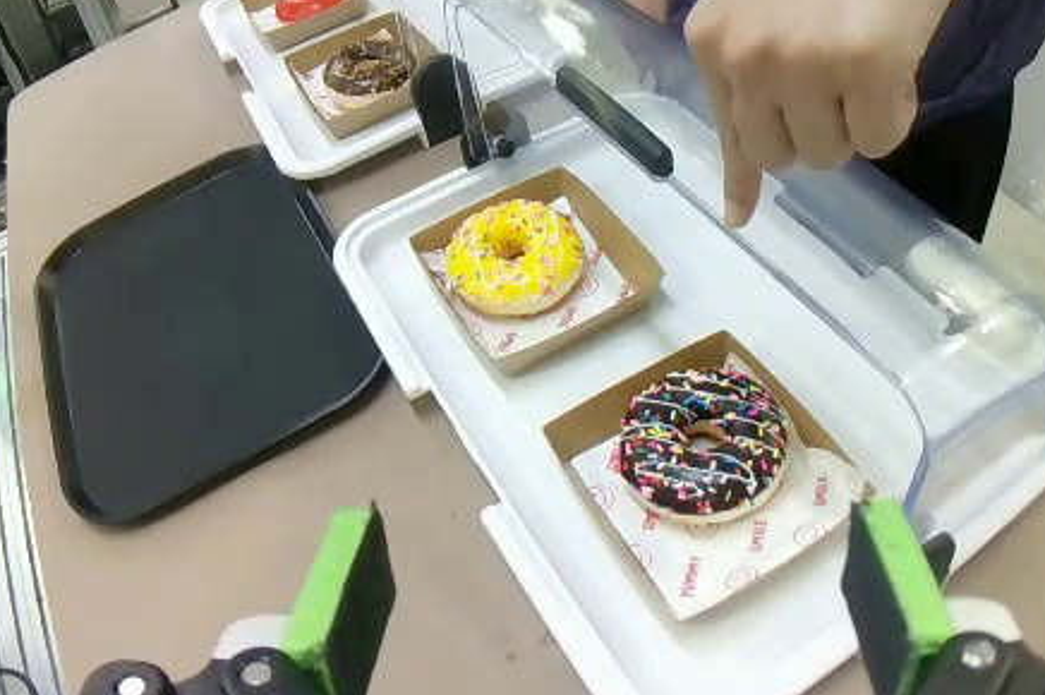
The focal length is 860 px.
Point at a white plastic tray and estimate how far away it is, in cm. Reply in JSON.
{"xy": [686, 686], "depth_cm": 39.0}
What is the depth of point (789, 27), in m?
0.262
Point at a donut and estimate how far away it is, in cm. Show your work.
Location: (717, 482)
Edge pixels: (617, 443), (787, 443)
Span in the image = 787 - 617 = 170 px
True span ≈ 9.2 cm
Depth = focal length × true span / span in the image = 860 × 9.2 / 170 = 46.5 cm
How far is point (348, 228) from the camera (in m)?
0.640
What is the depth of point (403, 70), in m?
0.780
